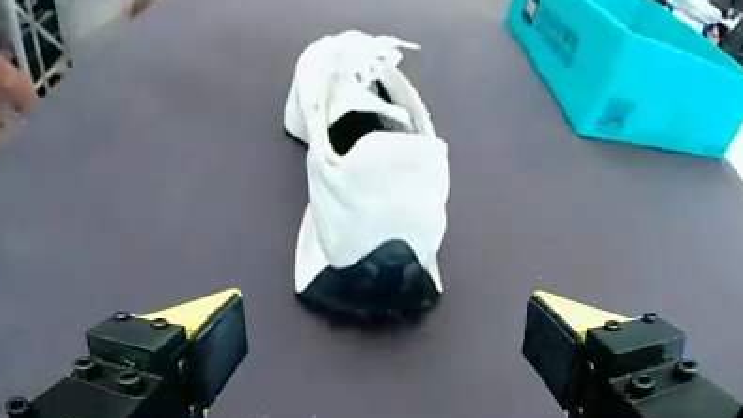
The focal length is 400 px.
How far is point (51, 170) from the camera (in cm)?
26.4
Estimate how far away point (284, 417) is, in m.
0.17
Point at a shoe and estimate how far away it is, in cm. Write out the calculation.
Pixel: (371, 232)
Edges: (309, 181), (448, 172)
Apparent size = sqrt((448 - 309)^2 + (181 - 172)^2) = 139 px
Real size: about 6.9 cm
Depth = focal length * real size / apparent size = 400 * 6.9 / 139 = 19.9 cm
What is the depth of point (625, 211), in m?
0.34
